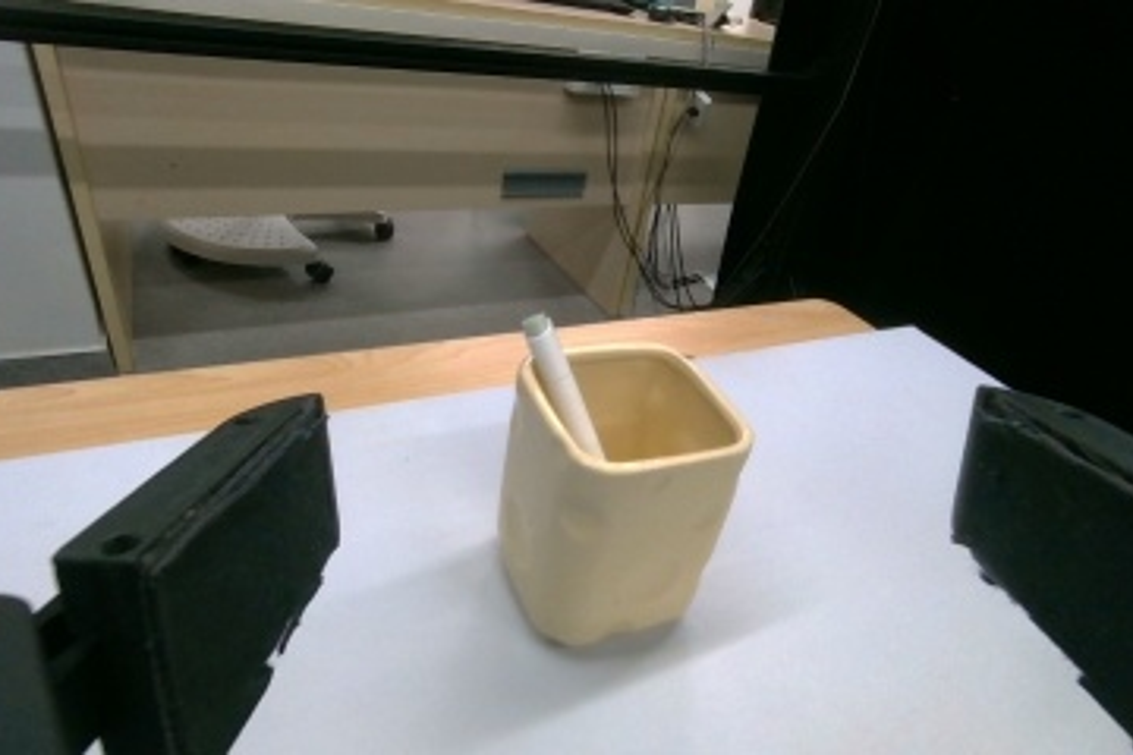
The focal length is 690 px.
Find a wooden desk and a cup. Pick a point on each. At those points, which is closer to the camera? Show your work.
Wooden desk: at (379, 127), depth ≈ 136.3 cm
Cup: at (615, 520), depth ≈ 25.2 cm
Comparison: 25.2 < 136.3
Closer to the camera: cup
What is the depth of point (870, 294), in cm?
167.1
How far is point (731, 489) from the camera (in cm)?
27.3
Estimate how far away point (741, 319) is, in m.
0.66
